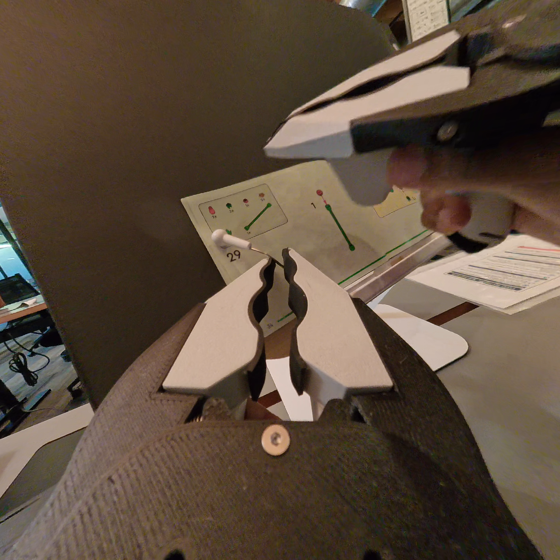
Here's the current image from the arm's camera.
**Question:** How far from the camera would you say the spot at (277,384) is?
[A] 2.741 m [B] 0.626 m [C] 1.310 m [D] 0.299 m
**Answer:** D

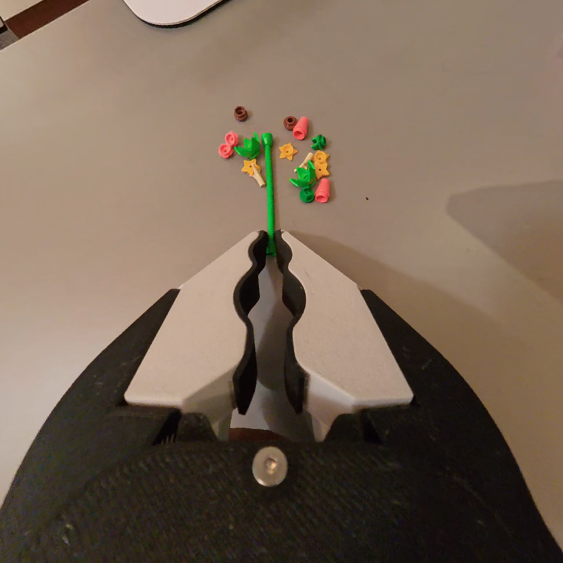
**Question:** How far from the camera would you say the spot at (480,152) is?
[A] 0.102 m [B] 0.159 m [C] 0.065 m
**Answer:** B

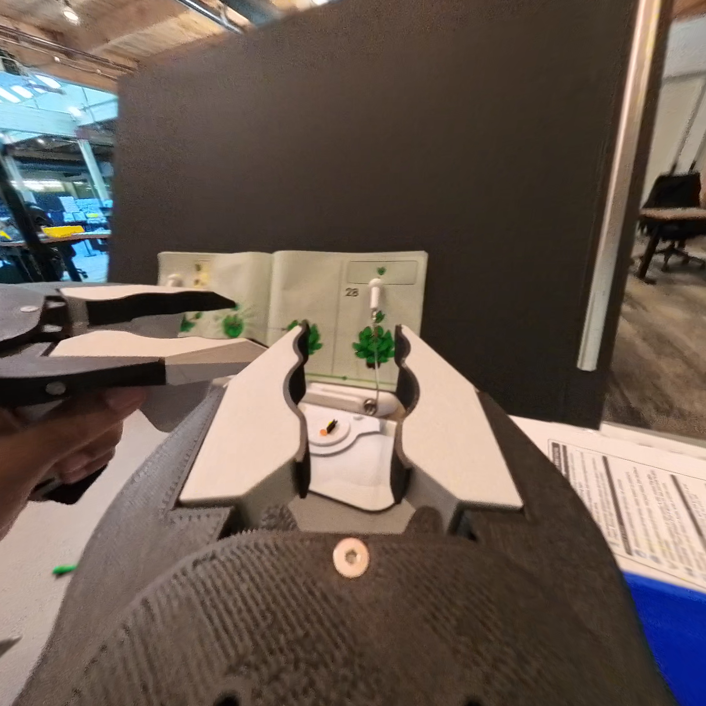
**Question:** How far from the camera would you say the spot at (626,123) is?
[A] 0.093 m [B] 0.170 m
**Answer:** B

